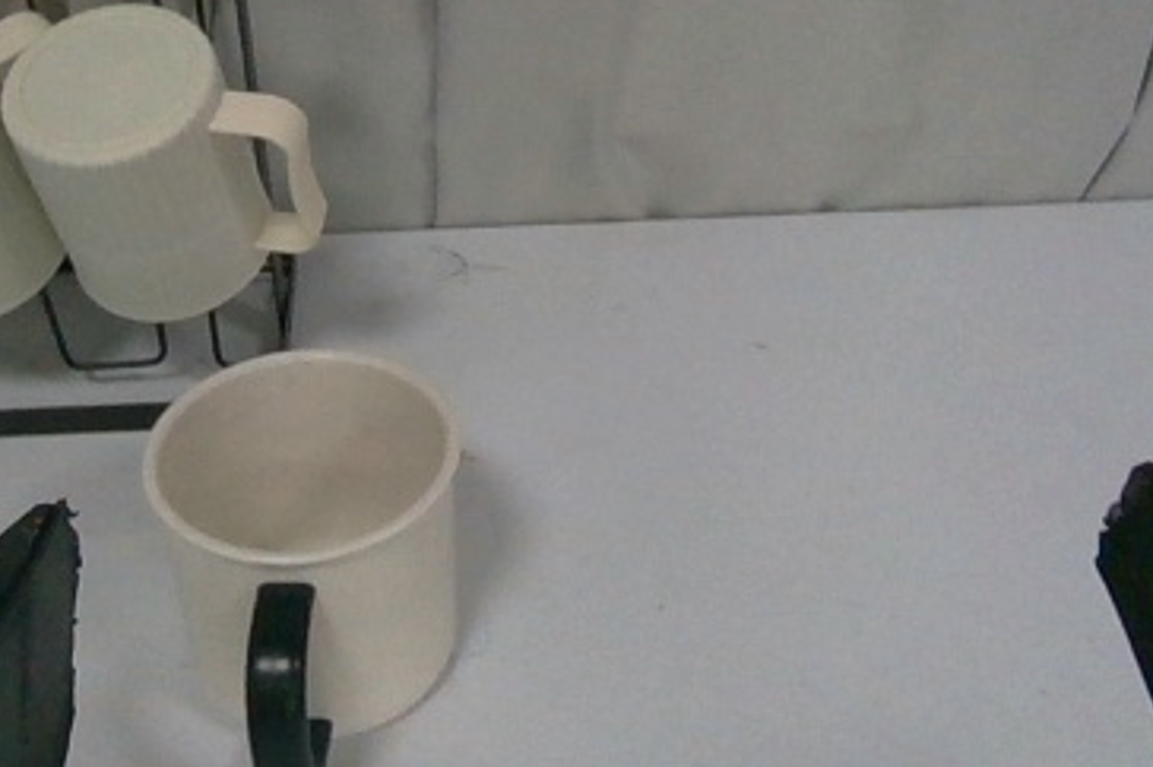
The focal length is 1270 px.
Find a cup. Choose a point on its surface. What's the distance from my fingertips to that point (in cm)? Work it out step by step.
Where the fingertips would meet: at (538, 511), depth ≈ 10.0 cm
Cup: at (299, 467), depth ≈ 43.9 cm
Forward = object depth - fingertip depth = 43.9 - 10.0 = 33.9 cm
Right of the fingertips ≈ -5.7 cm
Down from the fingertips ≈ 6.1 cm
Total distance = √(forward² + right² + down²) = √(33.9² + (-5.7)² + 6.1²) = 34.9 cm
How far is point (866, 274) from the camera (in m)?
0.605
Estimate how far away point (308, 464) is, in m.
0.439
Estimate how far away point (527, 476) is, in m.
0.489
